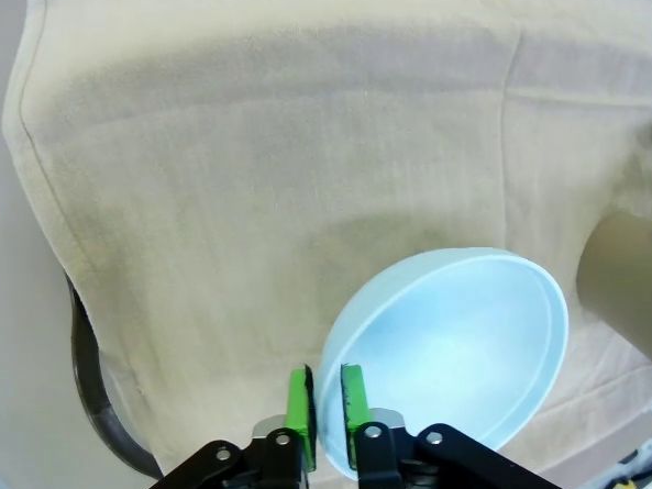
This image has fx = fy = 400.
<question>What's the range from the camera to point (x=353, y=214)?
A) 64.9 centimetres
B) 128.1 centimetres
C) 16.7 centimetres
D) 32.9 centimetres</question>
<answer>C)</answer>
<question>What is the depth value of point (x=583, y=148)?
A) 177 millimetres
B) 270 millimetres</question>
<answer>A)</answer>
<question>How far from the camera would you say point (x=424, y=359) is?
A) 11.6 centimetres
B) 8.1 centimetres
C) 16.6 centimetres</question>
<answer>C)</answer>
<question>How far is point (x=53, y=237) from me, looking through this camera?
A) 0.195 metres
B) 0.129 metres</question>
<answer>B)</answer>
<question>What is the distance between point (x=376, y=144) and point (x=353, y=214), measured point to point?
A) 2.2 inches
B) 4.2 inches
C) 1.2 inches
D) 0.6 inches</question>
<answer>C)</answer>
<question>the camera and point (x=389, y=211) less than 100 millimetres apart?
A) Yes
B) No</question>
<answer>B)</answer>
